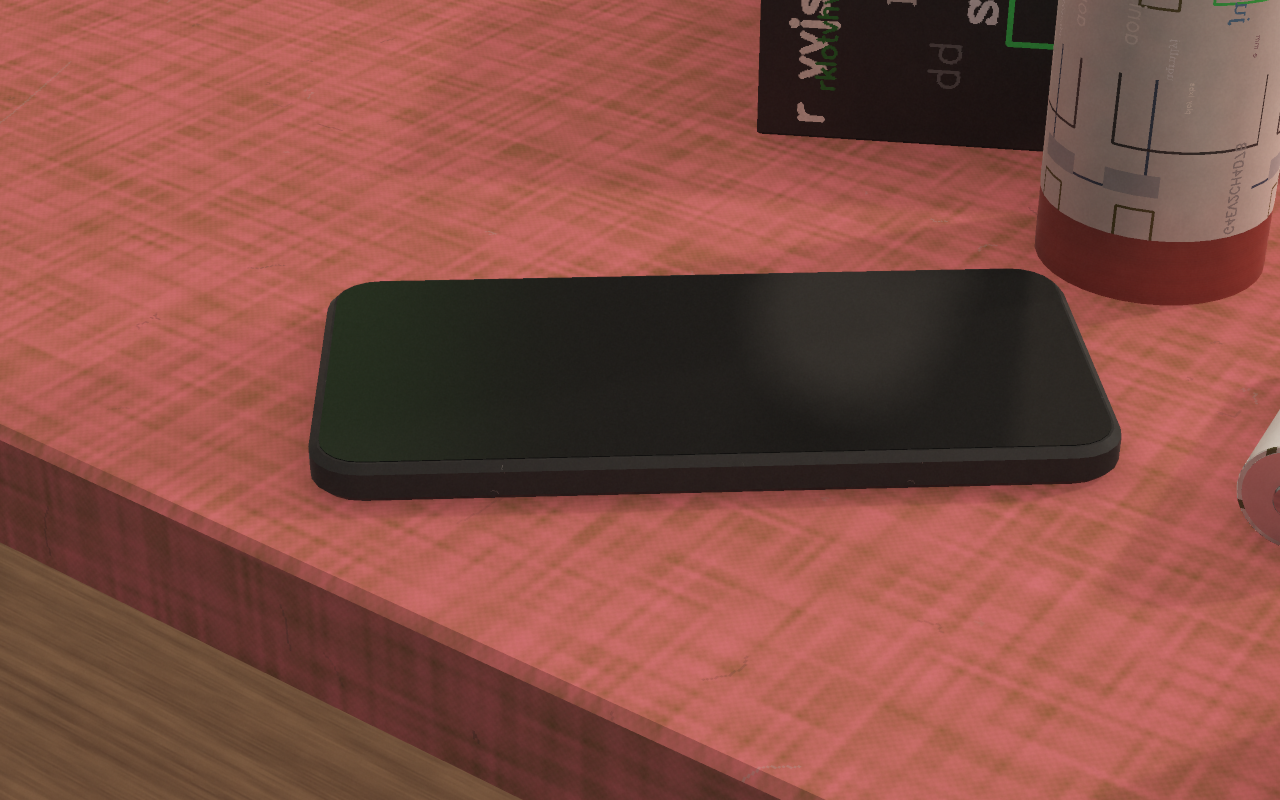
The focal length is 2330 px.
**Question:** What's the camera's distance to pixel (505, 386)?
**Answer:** approximately 17.6 inches

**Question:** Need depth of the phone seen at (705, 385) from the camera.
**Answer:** approximately 17.6 inches

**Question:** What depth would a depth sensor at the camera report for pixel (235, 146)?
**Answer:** approximately 22.0 inches

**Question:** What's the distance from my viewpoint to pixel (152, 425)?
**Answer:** approximately 17.7 inches

